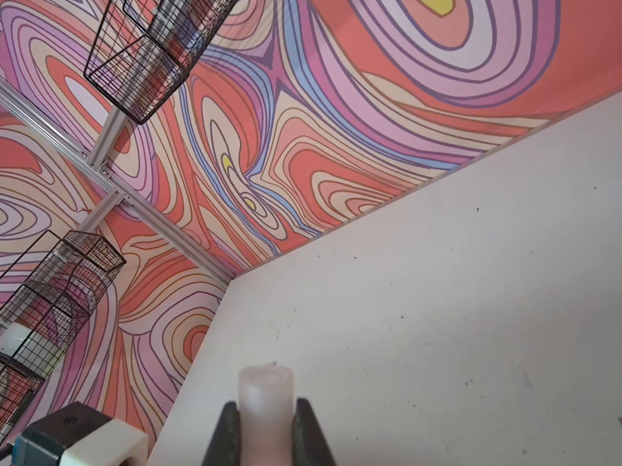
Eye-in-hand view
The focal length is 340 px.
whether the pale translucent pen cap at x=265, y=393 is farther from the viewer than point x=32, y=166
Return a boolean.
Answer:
False
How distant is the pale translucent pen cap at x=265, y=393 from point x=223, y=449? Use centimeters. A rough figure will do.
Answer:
2
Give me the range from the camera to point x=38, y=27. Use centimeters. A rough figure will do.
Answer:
59
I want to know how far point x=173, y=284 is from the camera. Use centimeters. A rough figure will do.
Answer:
86
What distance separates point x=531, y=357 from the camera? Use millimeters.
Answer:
314
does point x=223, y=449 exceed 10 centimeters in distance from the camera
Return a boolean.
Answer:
False
